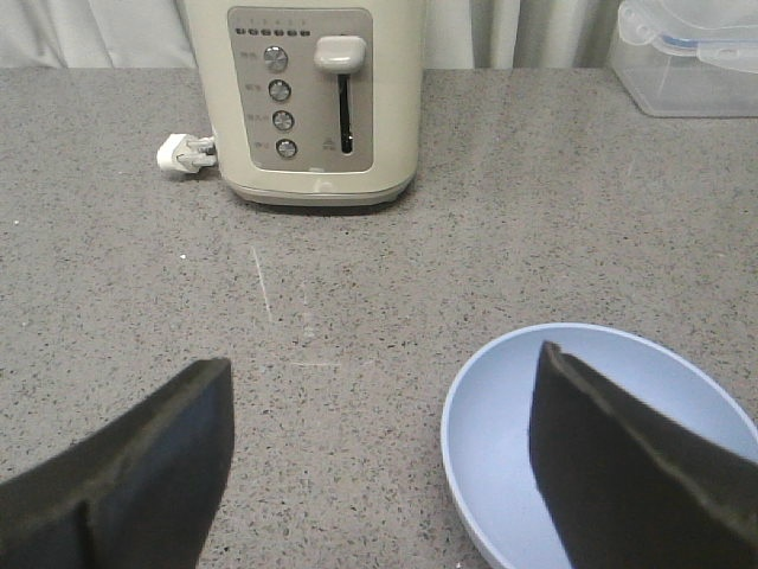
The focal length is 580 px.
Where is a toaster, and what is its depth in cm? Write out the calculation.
Location: (312, 83)
Opposite edges: (206, 102), (419, 102)
Apparent size = 419 − 206 = 213 px
Actual size ≈ 13.9 cm
Distance from the camera = focal length × actual size / apparent size = 580 × 13.9 / 213 = 37.8 cm
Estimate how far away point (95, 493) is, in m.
0.067
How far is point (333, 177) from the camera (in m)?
0.403
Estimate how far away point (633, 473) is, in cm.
8.0
